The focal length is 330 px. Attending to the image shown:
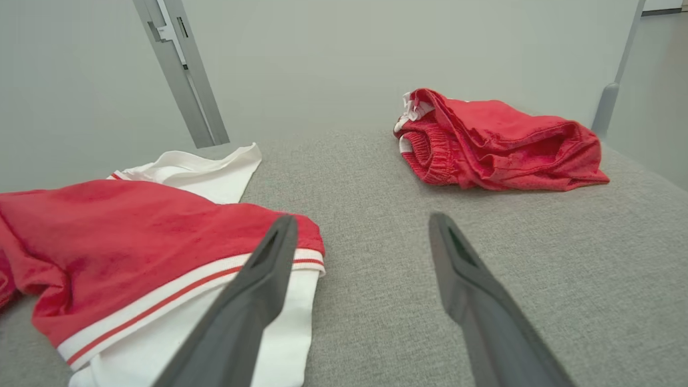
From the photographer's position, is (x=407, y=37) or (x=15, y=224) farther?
(x=407, y=37)

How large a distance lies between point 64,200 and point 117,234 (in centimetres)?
8.1

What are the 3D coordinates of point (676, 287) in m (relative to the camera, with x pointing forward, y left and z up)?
(0.184, -0.197, -0.055)

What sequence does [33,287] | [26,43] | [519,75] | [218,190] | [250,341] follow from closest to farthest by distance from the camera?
[250,341] < [33,287] < [218,190] < [26,43] < [519,75]

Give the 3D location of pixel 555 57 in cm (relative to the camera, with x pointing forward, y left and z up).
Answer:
(73.9, -48.4, 31.0)

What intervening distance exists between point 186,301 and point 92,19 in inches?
25.81

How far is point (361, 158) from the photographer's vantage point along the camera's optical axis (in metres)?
0.348

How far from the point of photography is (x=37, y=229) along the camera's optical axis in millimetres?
227

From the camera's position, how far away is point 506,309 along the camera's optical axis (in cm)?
7.1

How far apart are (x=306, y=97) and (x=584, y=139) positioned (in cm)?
55.5

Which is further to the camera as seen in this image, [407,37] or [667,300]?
[407,37]

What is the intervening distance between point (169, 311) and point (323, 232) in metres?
0.115

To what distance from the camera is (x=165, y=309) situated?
18.2 cm

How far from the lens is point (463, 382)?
0.161 metres

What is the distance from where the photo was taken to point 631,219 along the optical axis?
233 millimetres

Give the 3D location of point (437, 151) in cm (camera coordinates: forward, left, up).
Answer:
(27.0, -7.7, 3.4)

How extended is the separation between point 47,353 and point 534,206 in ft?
1.142

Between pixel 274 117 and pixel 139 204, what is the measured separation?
1.715ft

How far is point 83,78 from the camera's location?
24.97 inches

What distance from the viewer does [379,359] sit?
0.175m

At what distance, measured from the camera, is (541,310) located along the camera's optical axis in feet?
0.607

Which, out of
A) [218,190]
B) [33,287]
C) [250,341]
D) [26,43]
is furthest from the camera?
[26,43]
